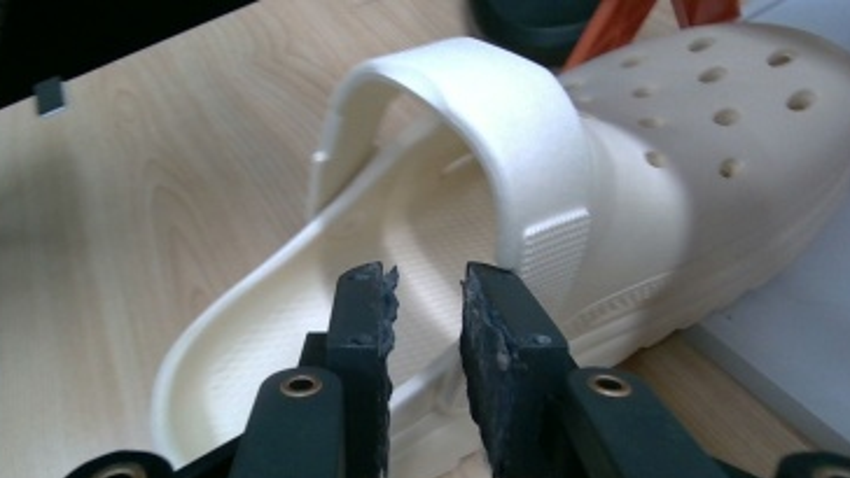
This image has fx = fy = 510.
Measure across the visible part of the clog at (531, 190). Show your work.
Physical span ≈ 26.6 cm
Edge pixels: (153, 419), (797, 31)
Span in pixels = √((797 − 153)² + (419 − 31)²) = 752 px
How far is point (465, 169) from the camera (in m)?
0.18
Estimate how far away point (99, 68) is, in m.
0.39
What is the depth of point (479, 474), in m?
0.18
